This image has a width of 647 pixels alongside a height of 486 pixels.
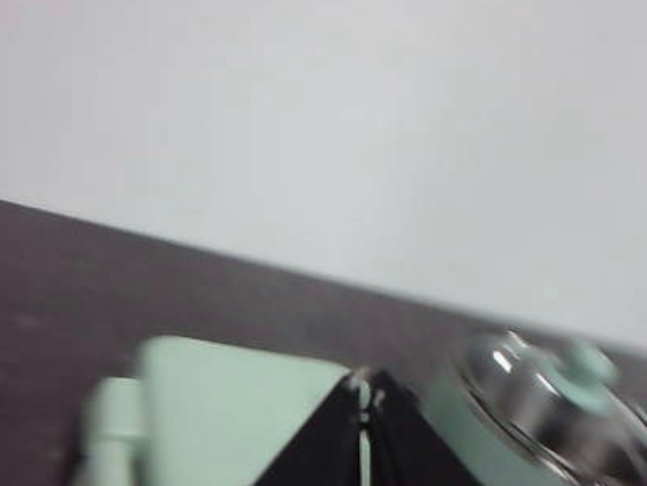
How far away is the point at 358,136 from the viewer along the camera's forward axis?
2.631ft

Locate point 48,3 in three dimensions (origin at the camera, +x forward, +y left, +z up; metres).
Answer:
(0.646, 0.239, 0.209)

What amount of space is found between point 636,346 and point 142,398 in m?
0.909

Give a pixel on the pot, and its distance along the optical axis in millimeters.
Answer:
[561,416], 487 millimeters

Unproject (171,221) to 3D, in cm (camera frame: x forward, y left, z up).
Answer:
(78.7, 16.2, 2.3)

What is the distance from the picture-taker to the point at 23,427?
1.549 ft

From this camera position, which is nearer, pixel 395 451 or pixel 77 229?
pixel 395 451

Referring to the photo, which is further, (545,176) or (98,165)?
(545,176)

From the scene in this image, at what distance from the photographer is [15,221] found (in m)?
0.688

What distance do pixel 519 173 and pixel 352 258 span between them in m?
0.235

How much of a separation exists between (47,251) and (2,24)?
0.201 meters

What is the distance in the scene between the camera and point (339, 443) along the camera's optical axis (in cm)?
9.5

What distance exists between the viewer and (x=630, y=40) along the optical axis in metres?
0.840

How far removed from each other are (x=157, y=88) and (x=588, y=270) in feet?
2.101

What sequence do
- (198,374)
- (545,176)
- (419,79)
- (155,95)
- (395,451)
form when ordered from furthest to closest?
1. (545,176)
2. (419,79)
3. (155,95)
4. (198,374)
5. (395,451)

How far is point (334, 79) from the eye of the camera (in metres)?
0.760

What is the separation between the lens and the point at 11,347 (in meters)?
0.535

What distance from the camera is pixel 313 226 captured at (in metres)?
0.842
